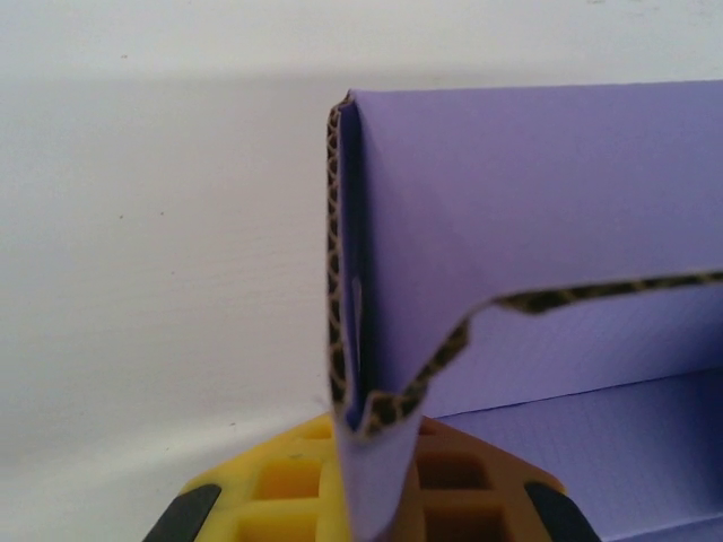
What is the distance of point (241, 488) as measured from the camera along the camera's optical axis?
62mm

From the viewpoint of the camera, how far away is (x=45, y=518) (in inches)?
5.82

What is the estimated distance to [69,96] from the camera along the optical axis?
195 mm

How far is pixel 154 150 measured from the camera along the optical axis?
197 millimetres

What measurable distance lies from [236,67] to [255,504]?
8.48 inches

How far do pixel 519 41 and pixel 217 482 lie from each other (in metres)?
0.305

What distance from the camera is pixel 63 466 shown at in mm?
153

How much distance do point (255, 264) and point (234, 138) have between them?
6.4cm

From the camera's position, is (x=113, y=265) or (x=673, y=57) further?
(x=673, y=57)

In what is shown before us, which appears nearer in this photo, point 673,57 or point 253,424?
point 253,424

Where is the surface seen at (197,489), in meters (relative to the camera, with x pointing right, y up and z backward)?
(-0.023, -0.031, -0.062)

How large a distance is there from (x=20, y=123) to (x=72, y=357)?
0.104 m

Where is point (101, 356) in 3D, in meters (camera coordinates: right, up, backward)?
(-0.098, -0.032, -0.167)

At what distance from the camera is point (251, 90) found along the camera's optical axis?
0.719 feet

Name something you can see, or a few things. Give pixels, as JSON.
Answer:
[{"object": "paper box", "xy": [542, 226]}]

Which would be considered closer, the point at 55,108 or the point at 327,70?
the point at 55,108

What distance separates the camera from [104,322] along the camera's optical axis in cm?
17.1

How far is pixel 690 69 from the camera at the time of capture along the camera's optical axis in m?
0.316
